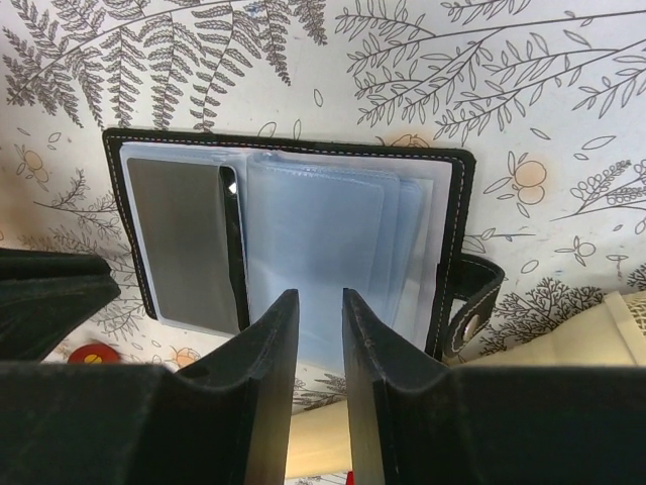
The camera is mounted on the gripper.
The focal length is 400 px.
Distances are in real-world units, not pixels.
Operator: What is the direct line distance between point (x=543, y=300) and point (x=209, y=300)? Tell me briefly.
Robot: Approximately 15cm.
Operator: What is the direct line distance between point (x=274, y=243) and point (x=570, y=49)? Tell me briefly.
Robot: Approximately 12cm.
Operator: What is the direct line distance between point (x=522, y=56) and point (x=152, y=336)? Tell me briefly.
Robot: Approximately 23cm.
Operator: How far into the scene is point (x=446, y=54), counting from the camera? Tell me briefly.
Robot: About 13cm from the camera.
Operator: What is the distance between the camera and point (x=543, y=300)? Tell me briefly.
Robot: 16cm from the camera.
